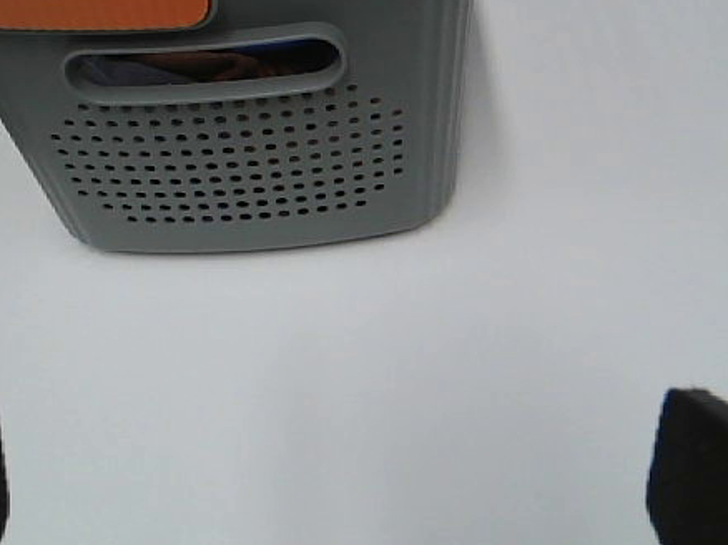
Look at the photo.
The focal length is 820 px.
On which side, left or right, of the fingers is the grey basket at pixel (233, 173)? Write "missing" for anything that's not in the picture. Left
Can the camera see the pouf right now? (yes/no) No
